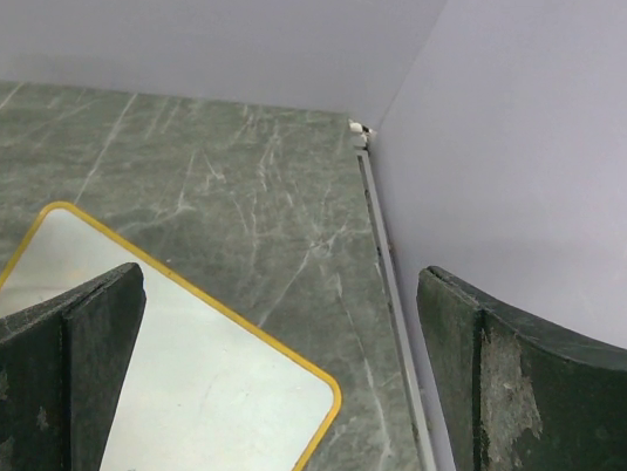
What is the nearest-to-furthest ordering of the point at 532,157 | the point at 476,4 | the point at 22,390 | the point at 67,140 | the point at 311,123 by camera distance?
the point at 22,390
the point at 532,157
the point at 476,4
the point at 67,140
the point at 311,123

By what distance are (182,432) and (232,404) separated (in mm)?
48

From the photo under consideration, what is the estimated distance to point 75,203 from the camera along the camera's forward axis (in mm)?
542

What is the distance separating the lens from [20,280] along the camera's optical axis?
0.38m

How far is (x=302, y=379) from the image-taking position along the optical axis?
14.56 inches

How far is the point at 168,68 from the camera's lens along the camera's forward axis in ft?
2.05

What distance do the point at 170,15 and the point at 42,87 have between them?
0.22 m

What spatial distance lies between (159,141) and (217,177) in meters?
0.10

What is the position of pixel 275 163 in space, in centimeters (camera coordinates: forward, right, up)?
(65.1, -5.3, 10.3)

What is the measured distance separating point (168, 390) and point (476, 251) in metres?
0.33

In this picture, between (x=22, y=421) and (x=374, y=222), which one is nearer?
(x=22, y=421)

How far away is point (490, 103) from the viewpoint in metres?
0.47

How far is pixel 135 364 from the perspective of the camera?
1.239ft

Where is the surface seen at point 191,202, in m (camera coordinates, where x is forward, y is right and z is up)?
(0.584, -0.156, 0.043)

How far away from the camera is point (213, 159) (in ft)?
2.05

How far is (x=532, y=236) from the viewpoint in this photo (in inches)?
16.01

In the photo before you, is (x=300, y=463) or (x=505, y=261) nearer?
(x=300, y=463)

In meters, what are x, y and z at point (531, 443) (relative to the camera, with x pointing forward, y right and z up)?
(0.084, 0.039, -0.037)

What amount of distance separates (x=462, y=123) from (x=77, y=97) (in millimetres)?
510

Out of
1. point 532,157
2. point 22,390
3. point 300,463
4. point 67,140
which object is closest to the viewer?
point 22,390

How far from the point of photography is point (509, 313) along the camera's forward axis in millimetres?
103

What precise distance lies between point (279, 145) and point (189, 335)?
0.37 m

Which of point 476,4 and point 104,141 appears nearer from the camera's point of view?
point 476,4
